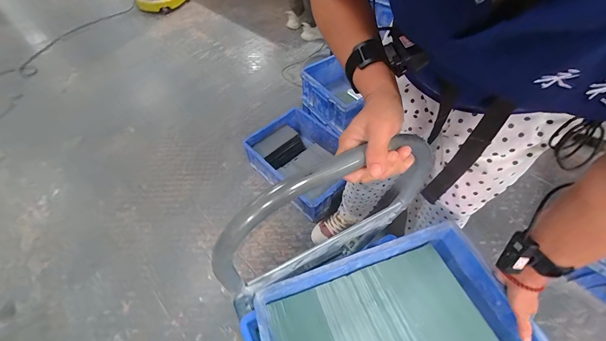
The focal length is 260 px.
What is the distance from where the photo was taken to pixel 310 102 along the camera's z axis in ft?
4.395

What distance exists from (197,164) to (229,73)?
30.80 inches

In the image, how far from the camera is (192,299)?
93.6cm

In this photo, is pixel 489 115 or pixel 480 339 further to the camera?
pixel 480 339

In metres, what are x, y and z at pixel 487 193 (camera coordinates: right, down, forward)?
(0.402, 0.050, 0.578)

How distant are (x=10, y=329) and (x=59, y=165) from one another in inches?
26.64

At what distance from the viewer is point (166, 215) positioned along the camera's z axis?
115.7cm

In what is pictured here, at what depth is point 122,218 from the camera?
112.8 centimetres

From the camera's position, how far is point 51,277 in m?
0.980

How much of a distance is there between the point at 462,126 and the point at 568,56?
14.10 inches

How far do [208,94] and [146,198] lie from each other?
738 mm

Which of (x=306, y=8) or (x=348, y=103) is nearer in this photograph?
(x=348, y=103)

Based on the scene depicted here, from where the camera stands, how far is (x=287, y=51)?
2.020 m

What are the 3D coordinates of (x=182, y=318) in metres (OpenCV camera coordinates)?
(-0.411, 0.503, 0.901)

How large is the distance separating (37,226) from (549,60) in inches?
62.39

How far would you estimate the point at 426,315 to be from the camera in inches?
21.24

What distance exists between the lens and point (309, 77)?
1.208m

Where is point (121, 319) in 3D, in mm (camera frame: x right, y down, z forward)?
(-639, 525, 931)

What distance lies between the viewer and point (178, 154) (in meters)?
1.340

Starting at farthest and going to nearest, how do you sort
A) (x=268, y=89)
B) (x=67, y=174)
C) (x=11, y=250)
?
(x=268, y=89) → (x=67, y=174) → (x=11, y=250)

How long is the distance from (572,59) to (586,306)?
1.222m

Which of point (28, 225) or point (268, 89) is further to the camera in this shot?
point (268, 89)

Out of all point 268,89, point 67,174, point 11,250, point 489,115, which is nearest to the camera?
point 489,115
